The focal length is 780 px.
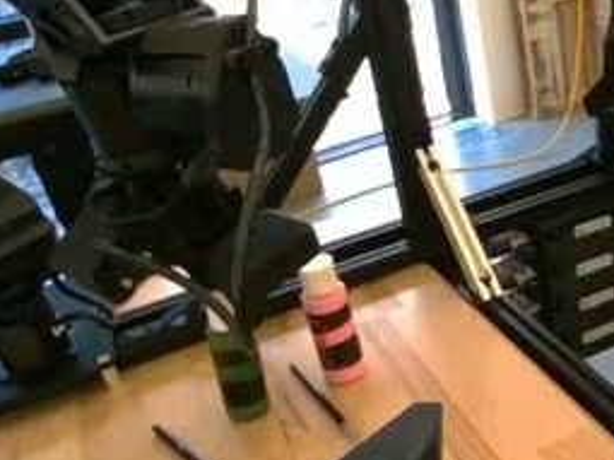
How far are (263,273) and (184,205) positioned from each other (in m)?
0.067

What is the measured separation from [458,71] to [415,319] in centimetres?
323.7

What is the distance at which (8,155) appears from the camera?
110.9 cm

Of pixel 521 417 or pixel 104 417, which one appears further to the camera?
pixel 104 417

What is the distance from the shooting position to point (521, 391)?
1.761ft

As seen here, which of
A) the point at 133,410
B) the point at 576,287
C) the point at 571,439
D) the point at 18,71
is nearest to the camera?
the point at 571,439

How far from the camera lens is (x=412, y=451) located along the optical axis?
8.4 centimetres

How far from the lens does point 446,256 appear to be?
73.3 centimetres

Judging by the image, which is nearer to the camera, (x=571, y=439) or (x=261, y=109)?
(x=261, y=109)

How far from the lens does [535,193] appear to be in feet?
2.625

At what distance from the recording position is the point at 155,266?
49.1cm

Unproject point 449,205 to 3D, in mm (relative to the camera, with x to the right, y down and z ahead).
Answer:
(129, -22, 695)

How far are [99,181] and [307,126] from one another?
0.770ft

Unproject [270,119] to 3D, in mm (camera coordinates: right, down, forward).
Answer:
(-17, -59, 444)

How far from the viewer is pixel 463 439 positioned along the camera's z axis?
1.665ft

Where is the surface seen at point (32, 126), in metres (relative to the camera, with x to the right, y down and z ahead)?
(-0.341, -0.128, 1.104)

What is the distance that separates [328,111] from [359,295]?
0.558 ft

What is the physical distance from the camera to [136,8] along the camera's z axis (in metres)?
0.449

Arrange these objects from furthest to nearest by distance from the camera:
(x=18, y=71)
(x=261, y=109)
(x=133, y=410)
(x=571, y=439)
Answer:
(x=18, y=71) → (x=133, y=410) → (x=571, y=439) → (x=261, y=109)

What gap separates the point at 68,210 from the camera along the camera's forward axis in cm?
116.0

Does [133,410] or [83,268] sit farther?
[133,410]

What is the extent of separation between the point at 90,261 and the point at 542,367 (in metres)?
0.322

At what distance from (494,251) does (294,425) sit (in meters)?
0.311
